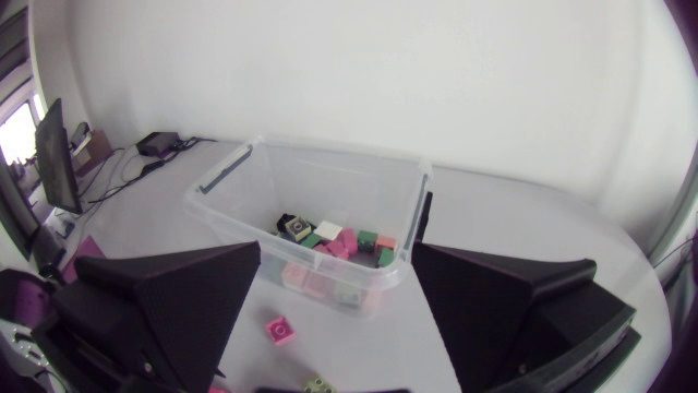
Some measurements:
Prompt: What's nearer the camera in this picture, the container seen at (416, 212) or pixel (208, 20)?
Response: container seen at (416, 212)

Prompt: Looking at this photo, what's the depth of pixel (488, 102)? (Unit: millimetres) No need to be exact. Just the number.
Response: 452

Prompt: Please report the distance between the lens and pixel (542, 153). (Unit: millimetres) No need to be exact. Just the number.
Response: 456

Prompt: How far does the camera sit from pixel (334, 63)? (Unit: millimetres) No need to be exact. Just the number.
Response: 529

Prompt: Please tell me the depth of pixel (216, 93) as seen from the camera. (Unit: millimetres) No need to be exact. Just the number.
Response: 697

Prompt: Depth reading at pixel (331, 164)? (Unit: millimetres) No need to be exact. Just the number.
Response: 366

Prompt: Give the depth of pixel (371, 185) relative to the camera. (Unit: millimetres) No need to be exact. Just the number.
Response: 356

